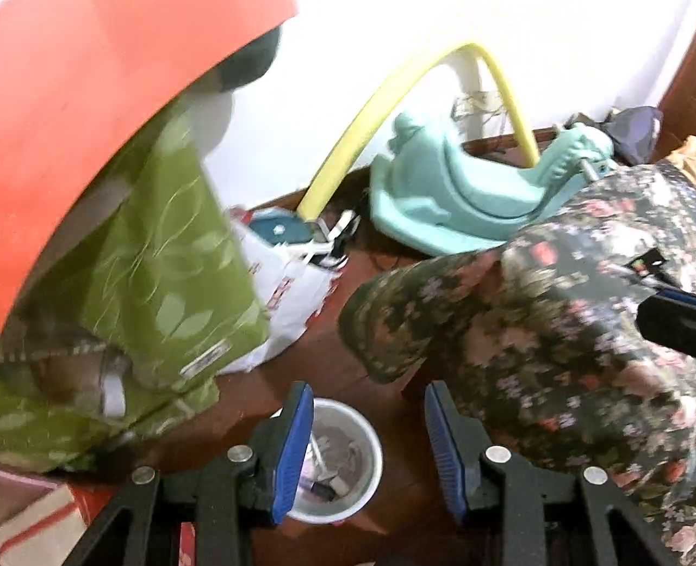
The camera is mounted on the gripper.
The spot at column 582, row 97 appears at a camera distance of 1.17 meters.
distance from the spot at column 168, row 210 to the spot at column 364, row 448 is roughly 0.44 meters
Of the spot at column 173, row 423 and the spot at column 447, row 195, the one sitting further away is the spot at column 447, row 195.
Judging by eye, the spot at column 534, row 443 is 0.28 meters from the camera.
Looking at the spot at column 168, row 210 and the spot at column 364, row 448, the one further back is the spot at column 364, row 448.
